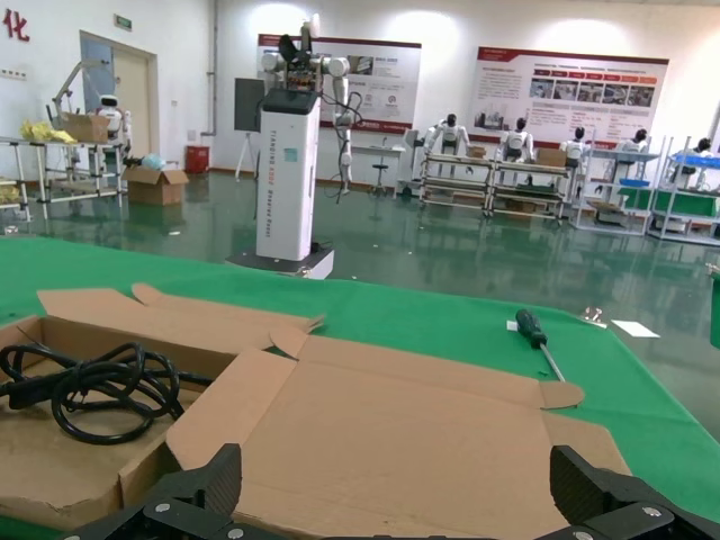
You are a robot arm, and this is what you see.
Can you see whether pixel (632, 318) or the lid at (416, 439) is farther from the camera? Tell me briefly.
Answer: That's pixel (632, 318).
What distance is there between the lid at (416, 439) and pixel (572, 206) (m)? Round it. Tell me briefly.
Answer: About 6.5 meters apart.
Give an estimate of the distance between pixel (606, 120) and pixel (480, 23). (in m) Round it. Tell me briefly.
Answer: My estimate is 2.2 meters.
